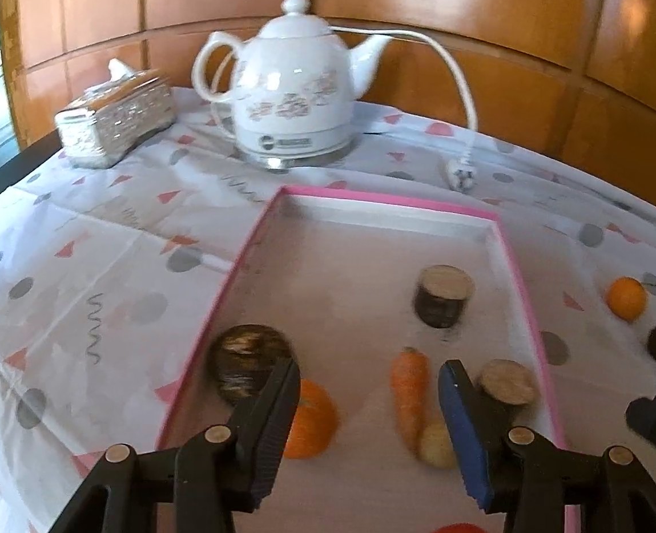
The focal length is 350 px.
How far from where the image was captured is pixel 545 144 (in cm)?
40.7

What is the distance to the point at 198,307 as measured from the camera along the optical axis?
0.760 ft

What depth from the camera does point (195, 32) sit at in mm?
497

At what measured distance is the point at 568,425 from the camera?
0.161m

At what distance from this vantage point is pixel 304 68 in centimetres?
31.9

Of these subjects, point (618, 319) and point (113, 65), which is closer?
point (618, 319)

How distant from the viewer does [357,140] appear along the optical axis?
1.453 feet

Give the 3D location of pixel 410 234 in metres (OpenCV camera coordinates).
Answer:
(0.069, -0.027, 0.288)

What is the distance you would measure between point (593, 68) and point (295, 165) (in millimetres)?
418

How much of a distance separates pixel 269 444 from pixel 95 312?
0.723ft

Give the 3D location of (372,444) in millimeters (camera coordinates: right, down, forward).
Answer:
(21, 90, 160)

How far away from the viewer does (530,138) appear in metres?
0.413

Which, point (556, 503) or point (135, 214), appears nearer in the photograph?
point (556, 503)

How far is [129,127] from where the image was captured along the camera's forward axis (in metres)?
0.421

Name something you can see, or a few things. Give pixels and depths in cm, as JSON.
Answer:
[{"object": "kiwi", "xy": [437, 444], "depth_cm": 14.3}, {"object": "carrot", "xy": [409, 390], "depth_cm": 16.9}, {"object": "dark round fruit", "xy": [248, 362], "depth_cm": 16.9}, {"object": "pink-rimmed tray", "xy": [514, 270], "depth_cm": 22.3}, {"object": "silver tissue box", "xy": [114, 116], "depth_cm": 38.7}, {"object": "white electric kettle", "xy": [294, 105], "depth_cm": 33.5}]

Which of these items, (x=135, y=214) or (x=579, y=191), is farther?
(x=579, y=191)

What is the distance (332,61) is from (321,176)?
12.8cm
